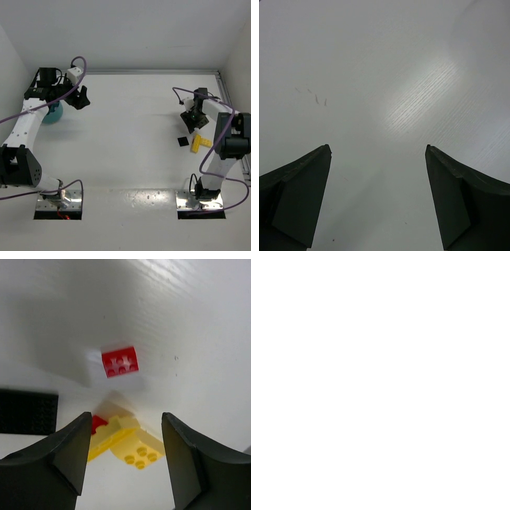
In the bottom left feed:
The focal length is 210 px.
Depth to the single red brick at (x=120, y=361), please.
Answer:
That's 143 mm.
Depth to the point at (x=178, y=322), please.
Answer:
That's 140 mm.
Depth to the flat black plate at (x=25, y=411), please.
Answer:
That's 165 mm.
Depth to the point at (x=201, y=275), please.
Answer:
That's 123 mm.
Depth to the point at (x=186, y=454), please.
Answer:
That's 86 mm.
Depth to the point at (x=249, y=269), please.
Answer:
That's 125 mm.
